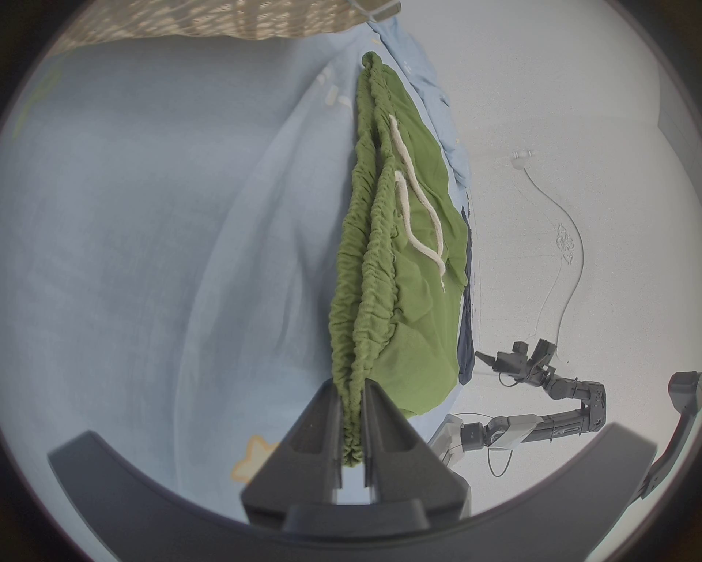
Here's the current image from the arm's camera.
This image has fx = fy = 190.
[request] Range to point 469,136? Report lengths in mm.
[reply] 1186mm or so.
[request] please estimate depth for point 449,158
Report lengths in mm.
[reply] Looks like 642mm.
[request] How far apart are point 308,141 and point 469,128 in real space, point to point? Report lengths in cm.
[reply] Roughly 196cm.
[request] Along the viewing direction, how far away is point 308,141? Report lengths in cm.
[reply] It's 10cm away.
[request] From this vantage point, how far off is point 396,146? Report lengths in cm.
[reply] About 15cm.
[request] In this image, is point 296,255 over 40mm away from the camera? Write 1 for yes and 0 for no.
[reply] 1
